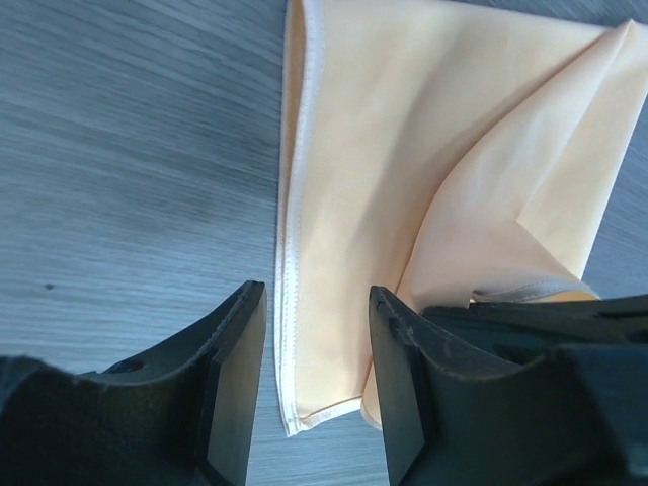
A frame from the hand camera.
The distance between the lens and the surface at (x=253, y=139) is 16.7 centimetres.
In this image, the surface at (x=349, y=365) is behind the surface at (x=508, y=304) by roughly 9.7 centimetres.
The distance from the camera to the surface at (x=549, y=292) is 15.6 centimetres.
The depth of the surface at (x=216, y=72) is 15.1 centimetres.
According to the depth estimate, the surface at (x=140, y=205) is 15.8 centimetres from the camera.
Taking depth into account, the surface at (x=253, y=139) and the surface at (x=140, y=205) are 5.3 centimetres apart.
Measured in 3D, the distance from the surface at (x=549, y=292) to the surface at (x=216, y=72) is 15.5 centimetres.
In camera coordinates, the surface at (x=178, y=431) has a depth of 6.2 centimetres.
